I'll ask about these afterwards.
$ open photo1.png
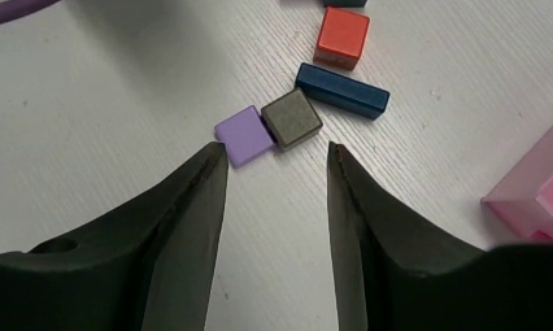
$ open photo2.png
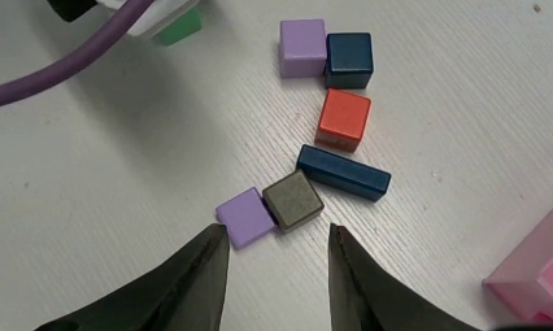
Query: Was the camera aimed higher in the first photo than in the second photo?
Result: no
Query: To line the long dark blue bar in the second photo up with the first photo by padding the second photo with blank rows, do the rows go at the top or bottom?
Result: bottom
